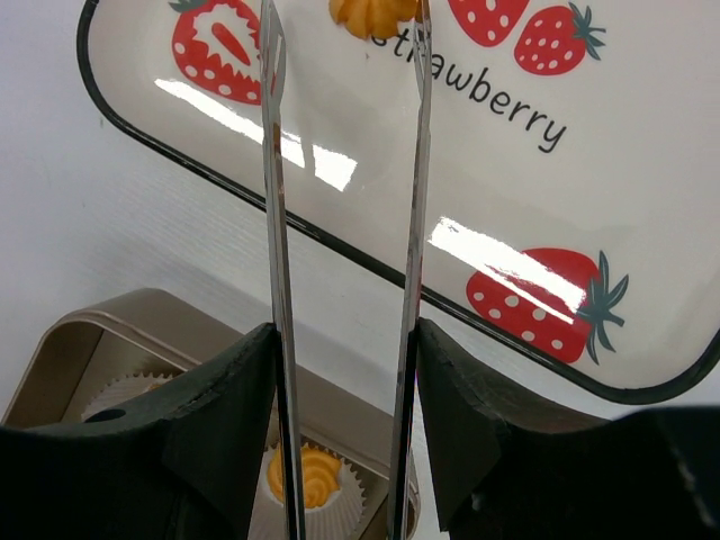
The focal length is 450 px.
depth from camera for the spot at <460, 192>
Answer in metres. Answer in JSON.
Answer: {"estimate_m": 0.227}
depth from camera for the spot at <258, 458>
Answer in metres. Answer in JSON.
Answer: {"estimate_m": 0.112}
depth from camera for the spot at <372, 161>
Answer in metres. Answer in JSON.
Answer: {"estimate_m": 0.225}
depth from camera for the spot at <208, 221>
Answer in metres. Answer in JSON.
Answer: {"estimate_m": 0.234}
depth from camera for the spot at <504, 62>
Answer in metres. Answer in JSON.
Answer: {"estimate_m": 0.217}
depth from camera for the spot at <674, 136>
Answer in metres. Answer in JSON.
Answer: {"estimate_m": 0.220}
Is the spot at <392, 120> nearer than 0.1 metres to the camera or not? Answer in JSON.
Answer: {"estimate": false}
